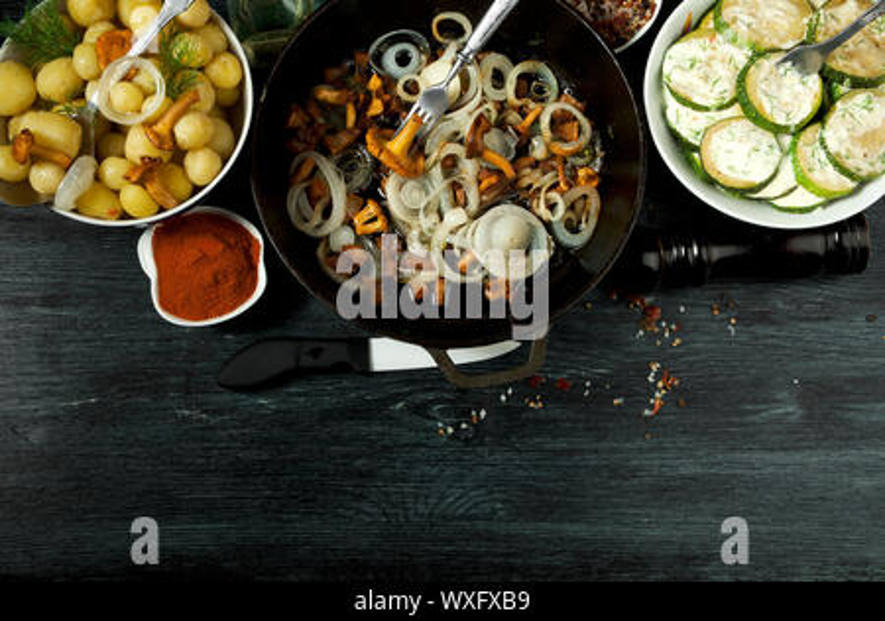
> In the real world, how long is the kitchen knife at column 337, row 358? Roughly is fine.
~22 centimeters.
> How wide is the onion ring at column 315, row 211 where the fingers would close on it? Roughly is fine.
~4 centimeters.
> For the kitchen knife at column 337, row 358 and the boiled potato at column 52, row 130, which is farther from the camera?
The kitchen knife.
> Report the longest visible dimension of the onion ring at column 315, row 211. Roughly is fine.
~6 centimeters.
> From where this photo was taken, how far away is the onion ring at column 315, row 211? Roughly is fine.
~77 centimeters.
